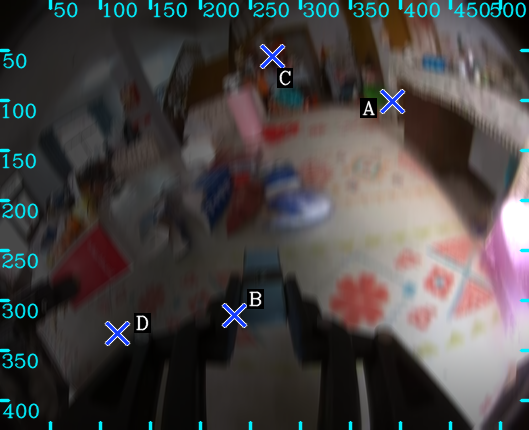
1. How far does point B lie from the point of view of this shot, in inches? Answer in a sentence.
The distance between the camera and point B comes out to 3.5 in.
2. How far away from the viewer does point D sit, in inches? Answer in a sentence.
Looking through the camera, point D is about 8.0 in away.
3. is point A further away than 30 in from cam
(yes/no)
Yes.
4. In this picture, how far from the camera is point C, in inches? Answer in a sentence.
Point C lies at roughly 90.5 in from the camera.
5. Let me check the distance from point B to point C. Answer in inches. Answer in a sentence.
distance from point B to point C is roughly 137.9 in
